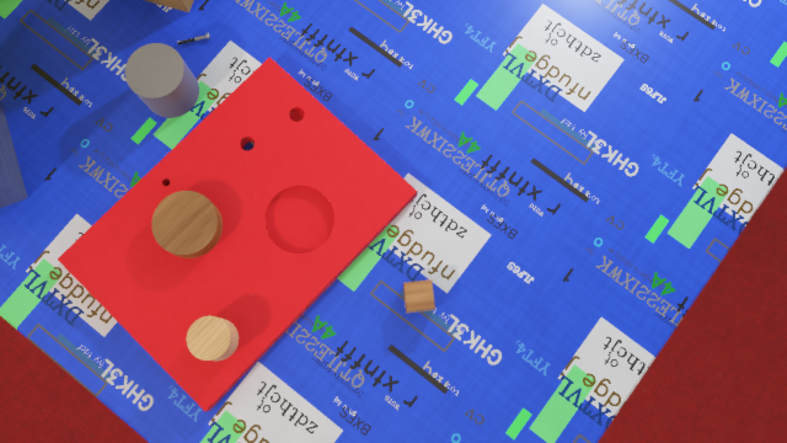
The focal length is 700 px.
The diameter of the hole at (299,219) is 2 inches.
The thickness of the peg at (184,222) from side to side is 2 inches.
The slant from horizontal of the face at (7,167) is 90°.
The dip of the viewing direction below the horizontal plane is 78°.
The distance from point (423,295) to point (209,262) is 6 inches.
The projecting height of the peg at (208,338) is 1 inch.
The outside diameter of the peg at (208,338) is 1 inch.
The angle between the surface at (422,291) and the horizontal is 0°.
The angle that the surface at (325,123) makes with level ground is 0°.
